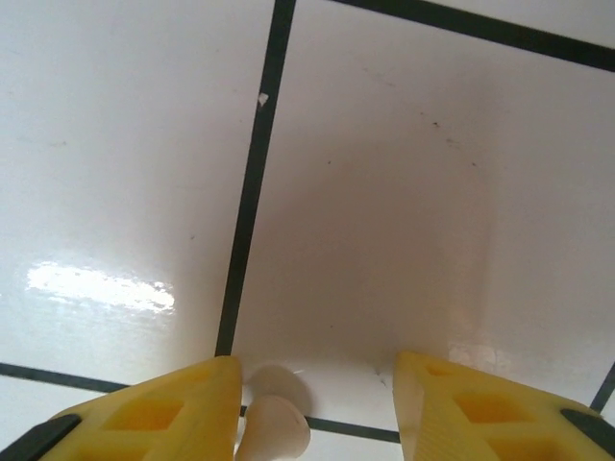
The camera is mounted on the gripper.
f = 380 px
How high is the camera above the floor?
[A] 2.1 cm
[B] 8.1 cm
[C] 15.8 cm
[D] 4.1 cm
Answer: [B] 8.1 cm
